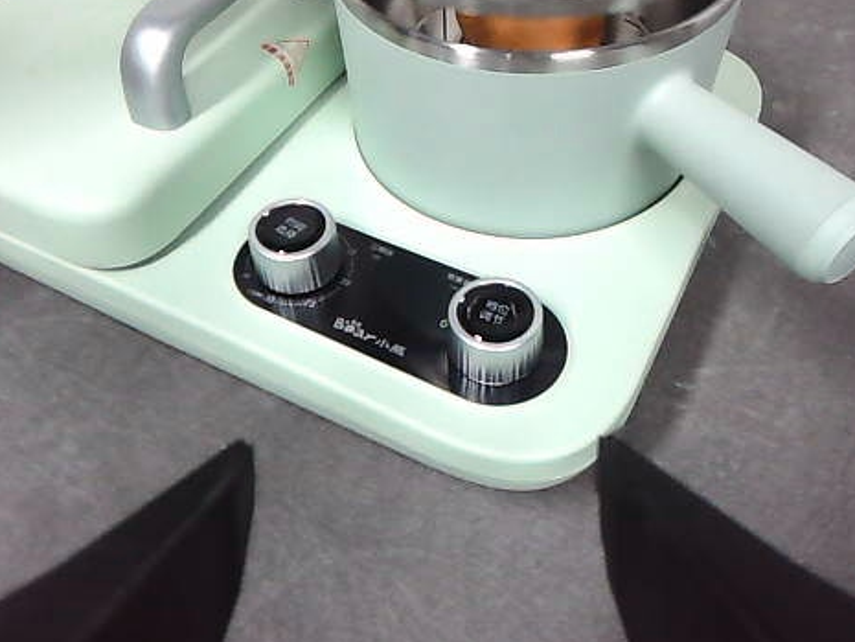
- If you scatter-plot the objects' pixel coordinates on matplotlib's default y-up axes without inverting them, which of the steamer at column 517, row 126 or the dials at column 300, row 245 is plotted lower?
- The steamer
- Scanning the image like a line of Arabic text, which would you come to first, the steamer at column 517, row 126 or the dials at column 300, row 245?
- The steamer
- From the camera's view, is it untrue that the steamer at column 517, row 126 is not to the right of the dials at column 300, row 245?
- Yes
